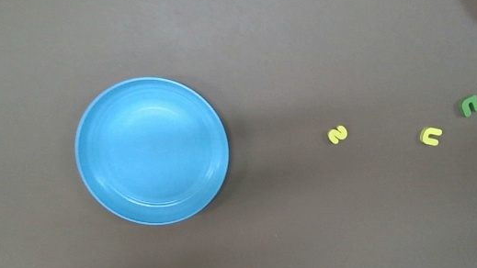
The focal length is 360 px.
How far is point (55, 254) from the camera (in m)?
0.520
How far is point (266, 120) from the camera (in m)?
0.477
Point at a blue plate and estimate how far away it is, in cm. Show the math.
Pixel: (153, 150)
Opposite edges: (75, 151), (228, 151)
Size in the image = 228 - 75 = 153 px
Physical size: about 19.7 cm
Distance from the camera = focal length * physical size / size in the image = 360 * 19.7 / 153 = 46.4 cm
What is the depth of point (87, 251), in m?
0.519
